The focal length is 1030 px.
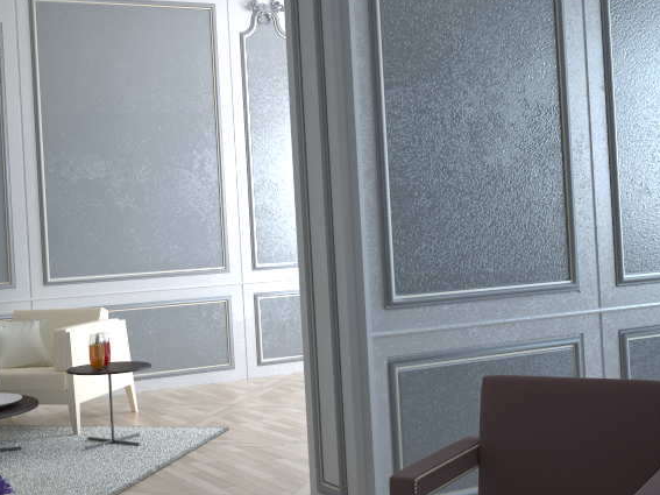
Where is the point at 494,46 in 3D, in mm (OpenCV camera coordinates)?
(559, -689, 3565)

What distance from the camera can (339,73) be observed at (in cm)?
327

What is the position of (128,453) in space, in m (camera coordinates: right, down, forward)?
(-0.94, 0.96, 4.77)

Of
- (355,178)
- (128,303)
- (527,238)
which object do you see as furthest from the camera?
(128,303)

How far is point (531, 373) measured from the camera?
3631 mm

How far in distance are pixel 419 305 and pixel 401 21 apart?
0.93 meters

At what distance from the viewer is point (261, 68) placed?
7.19 m

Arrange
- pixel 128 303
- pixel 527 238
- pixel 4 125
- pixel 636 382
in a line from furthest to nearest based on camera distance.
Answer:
pixel 128 303 > pixel 4 125 > pixel 527 238 > pixel 636 382

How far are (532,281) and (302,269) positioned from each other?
805mm

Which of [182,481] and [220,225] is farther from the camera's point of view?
[220,225]

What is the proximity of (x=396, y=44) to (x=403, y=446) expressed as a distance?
130cm

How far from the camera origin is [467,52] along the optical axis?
11.5 ft

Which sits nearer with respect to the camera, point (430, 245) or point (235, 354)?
point (430, 245)

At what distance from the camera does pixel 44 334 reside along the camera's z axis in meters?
5.87

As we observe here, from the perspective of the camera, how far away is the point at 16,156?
20.7 ft

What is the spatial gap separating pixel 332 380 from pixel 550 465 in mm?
1054

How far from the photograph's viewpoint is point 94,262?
6561 mm

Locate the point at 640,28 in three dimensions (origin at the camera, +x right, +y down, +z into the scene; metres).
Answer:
(1.15, -0.81, 3.92)

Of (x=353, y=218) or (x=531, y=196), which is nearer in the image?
(x=353, y=218)

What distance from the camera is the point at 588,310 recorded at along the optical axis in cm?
376

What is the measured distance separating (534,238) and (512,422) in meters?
1.24

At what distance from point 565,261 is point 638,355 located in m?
0.49

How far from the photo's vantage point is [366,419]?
330 centimetres
